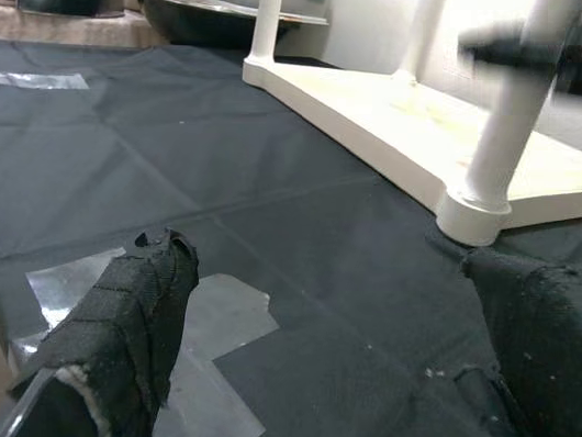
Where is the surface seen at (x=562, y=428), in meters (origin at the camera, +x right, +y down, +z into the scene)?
(0.042, 0.033, 0.069)

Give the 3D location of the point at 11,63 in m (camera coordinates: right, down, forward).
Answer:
(-0.292, -0.163, 0.471)

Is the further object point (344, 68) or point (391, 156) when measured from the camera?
point (344, 68)

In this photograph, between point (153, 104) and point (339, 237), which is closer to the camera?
point (339, 237)

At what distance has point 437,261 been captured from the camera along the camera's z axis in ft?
0.97

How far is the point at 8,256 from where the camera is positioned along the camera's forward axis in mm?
222

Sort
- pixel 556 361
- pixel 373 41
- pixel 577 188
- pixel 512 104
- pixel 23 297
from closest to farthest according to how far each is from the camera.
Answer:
pixel 556 361 → pixel 23 297 → pixel 512 104 → pixel 577 188 → pixel 373 41

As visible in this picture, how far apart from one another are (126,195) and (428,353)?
0.20 meters

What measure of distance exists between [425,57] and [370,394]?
2.117 feet

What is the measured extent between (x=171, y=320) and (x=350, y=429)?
117mm

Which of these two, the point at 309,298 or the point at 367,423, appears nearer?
the point at 367,423

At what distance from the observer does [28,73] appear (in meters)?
0.45

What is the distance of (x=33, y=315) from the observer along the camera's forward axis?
0.19 metres

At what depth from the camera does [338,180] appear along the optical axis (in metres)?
0.38

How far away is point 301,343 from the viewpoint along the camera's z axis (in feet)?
0.68

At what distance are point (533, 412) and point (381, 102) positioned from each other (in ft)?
1.86

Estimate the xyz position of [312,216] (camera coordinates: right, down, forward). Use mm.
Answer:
(15, -1, 317)

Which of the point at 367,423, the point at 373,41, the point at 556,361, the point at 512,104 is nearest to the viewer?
the point at 556,361

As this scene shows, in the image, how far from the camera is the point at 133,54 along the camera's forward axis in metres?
0.59

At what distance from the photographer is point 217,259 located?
0.823 ft

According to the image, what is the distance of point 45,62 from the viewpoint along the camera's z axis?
1.614ft

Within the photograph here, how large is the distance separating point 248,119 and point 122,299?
1.361 ft
